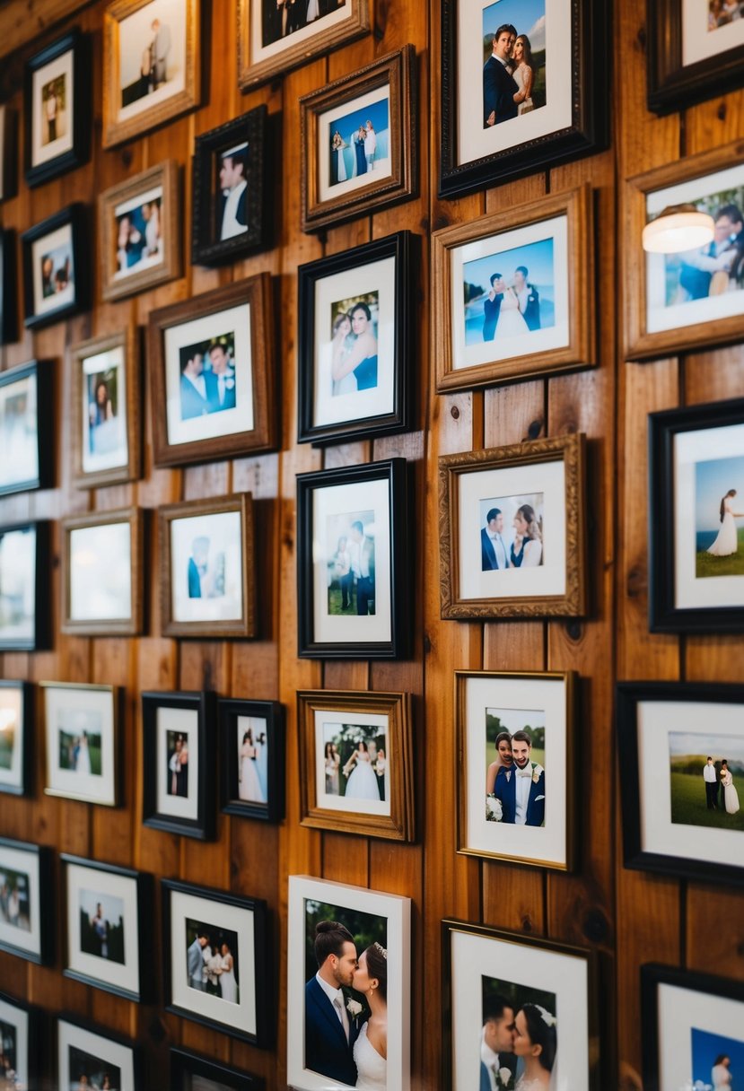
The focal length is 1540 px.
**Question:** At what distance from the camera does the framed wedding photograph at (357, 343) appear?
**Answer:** 264 cm

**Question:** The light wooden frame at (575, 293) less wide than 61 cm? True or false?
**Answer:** true

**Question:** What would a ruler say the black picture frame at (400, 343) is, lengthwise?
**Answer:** 35 cm

